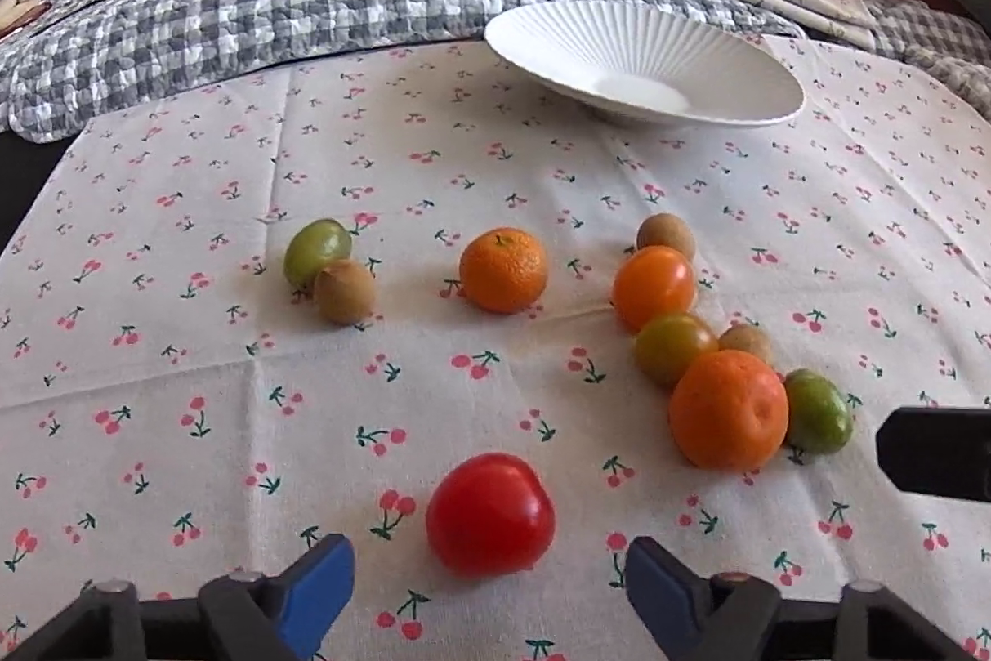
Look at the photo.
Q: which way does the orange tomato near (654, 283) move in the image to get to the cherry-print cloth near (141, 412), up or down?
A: down
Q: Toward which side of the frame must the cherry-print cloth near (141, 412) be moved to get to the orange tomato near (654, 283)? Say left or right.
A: right
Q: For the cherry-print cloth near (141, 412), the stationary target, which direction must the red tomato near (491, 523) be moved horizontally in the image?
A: left
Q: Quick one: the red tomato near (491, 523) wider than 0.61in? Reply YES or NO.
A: YES
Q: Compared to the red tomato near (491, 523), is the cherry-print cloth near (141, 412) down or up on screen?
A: up
